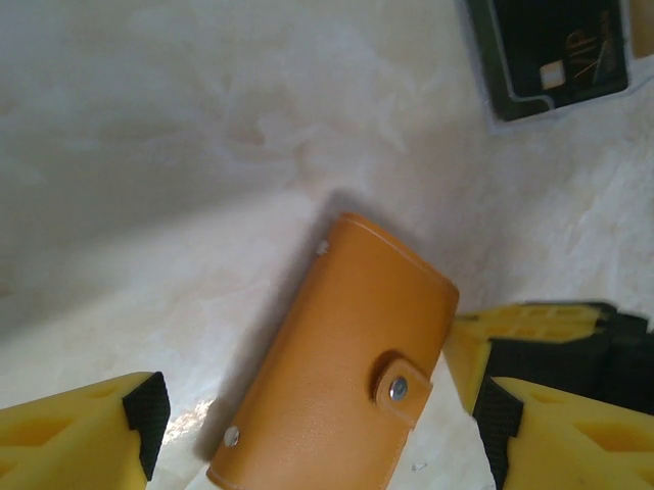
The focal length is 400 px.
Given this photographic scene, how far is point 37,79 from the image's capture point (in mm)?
103

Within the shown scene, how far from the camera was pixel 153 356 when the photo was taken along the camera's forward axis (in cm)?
12.7

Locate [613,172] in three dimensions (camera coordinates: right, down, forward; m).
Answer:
(0.223, -0.058, 0.302)

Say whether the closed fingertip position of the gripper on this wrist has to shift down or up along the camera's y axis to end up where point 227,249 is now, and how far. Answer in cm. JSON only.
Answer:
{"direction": "up", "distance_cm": 3.4}

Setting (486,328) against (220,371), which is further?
(486,328)

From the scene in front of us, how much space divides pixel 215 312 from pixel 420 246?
0.102 metres

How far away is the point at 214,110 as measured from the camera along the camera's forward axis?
129mm

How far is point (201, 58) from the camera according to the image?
0.411 feet

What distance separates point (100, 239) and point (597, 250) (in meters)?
0.330

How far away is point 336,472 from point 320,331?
2.22 inches

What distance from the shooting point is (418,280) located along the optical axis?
16.7cm

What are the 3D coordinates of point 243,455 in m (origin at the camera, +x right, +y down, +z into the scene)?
(-0.026, 0.070, 0.134)

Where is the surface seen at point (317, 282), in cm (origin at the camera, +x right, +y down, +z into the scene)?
(-0.1, 1.2, 14.7)

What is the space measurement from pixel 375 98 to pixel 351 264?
0.233 ft

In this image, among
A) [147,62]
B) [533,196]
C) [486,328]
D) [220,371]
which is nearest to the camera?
[147,62]

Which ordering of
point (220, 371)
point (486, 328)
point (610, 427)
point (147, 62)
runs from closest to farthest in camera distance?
point (610, 427)
point (147, 62)
point (220, 371)
point (486, 328)

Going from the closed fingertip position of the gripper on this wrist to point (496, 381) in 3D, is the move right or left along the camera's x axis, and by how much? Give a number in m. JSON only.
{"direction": "right", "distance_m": 0.037}

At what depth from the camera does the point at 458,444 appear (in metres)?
0.227

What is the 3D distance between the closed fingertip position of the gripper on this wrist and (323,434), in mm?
64

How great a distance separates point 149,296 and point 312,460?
8.3cm

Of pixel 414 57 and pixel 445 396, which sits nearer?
pixel 414 57

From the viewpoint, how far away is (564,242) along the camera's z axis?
27.0cm

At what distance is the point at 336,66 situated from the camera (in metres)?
0.153

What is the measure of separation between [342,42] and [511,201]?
137mm

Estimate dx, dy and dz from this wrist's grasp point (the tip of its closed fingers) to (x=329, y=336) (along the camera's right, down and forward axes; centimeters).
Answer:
(0.3, -0.2, 5.3)

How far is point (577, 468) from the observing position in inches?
2.36
